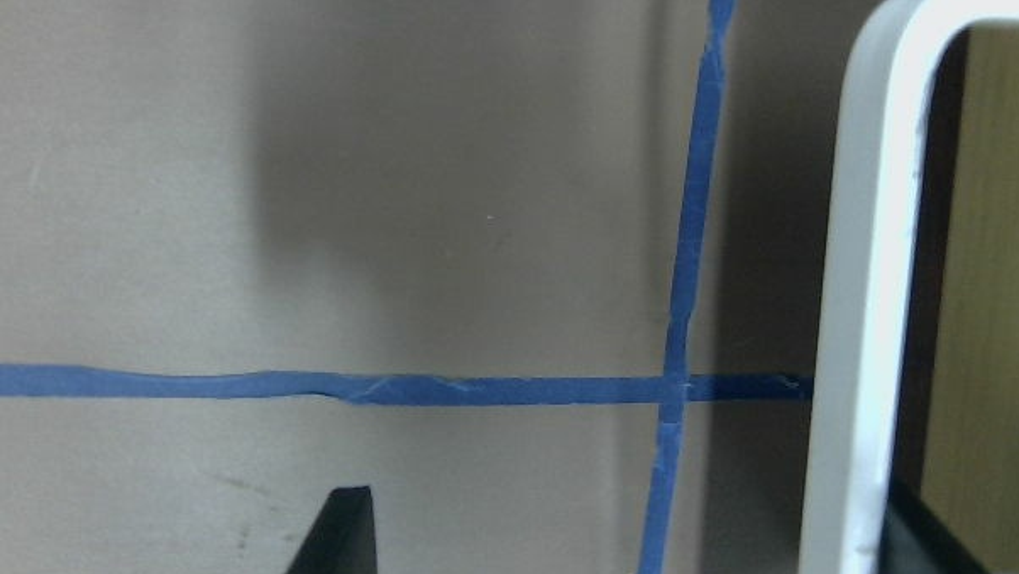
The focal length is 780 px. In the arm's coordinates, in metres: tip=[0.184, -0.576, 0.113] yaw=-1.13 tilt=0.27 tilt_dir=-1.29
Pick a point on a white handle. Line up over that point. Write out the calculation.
White handle: pixel (901, 44)
Spot straight below the gripper: (490, 332)
Error right in the image ≈ 0.057 m
Error up in the image ≈ 0.092 m
Image right, in the arm's axes = (cos(yaw), sin(yaw)) = (cos(-1.13), sin(-1.13)) = (0.427, -0.904)
Image up, in the arm's axes = (-sin(yaw), cos(yaw)) = (0.904, 0.427)
Move = error right * image right + error up * image up = 0.057 * (0.427, -0.904) + 0.092 * (0.904, 0.427) = (0.108, -0.012) m
New position = tip + move = (0.184, -0.576) + (0.108, -0.012) = (0.292, -0.588) m
Length of the move = sqrt(0.108^2 + (-0.012)^2) = 0.109 m
Lined up before moving (within 0.02 m)? 0.109 >= 0.02, so no
